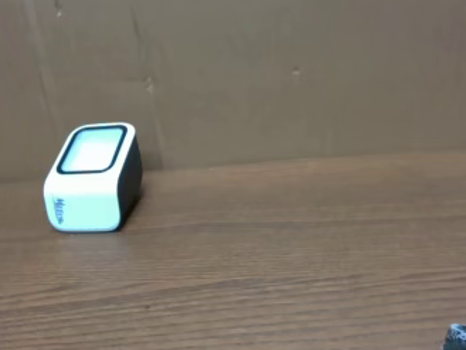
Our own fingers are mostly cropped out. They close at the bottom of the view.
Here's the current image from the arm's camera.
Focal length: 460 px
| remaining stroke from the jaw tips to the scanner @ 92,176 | 38.9 centimeters |
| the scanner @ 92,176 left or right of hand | Left |
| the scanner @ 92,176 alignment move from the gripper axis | Left 13.6 centimeters, down 13.5 centimeters |
